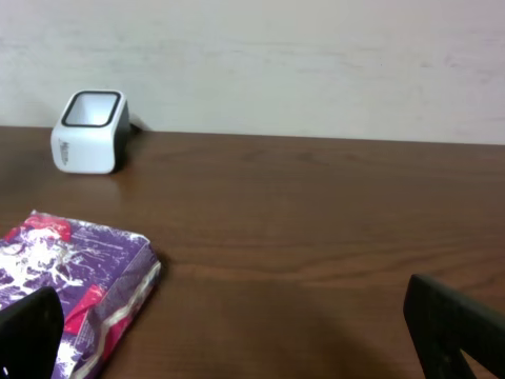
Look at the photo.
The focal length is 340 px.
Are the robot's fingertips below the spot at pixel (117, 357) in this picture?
No.
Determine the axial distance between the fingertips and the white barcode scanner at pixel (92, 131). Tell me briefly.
Around 37.8 centimetres forward.
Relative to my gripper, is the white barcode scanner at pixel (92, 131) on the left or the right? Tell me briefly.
Should be left.
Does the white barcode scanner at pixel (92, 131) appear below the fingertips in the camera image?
No.
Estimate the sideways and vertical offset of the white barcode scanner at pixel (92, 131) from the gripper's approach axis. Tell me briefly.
You'd move 18.3 centimetres left and 5.0 centimetres down.
